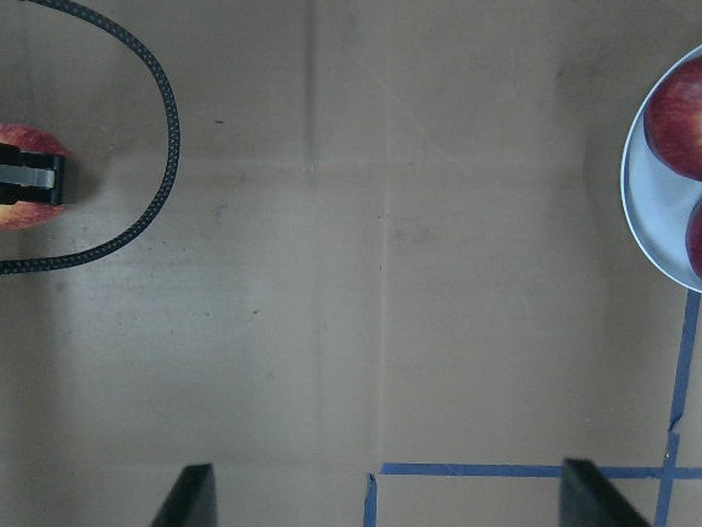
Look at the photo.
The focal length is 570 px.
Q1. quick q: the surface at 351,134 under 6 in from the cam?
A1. No

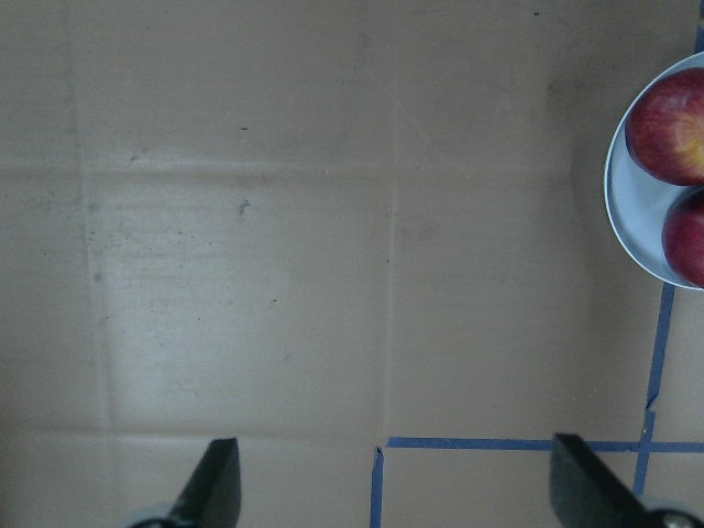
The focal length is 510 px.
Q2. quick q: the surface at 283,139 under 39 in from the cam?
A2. Yes

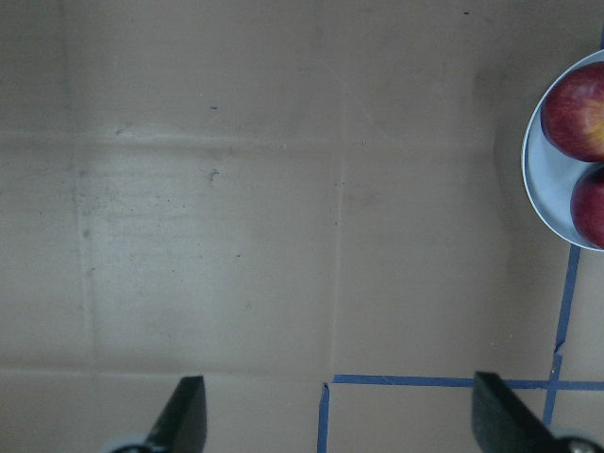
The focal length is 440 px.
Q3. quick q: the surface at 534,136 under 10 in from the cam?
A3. No

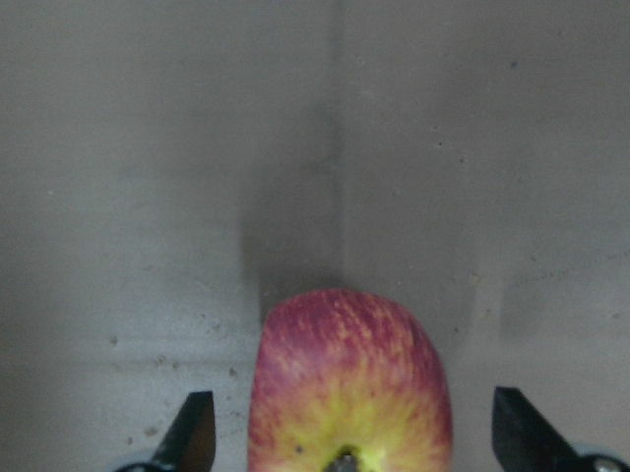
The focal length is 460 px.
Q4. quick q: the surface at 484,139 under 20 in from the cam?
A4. Yes

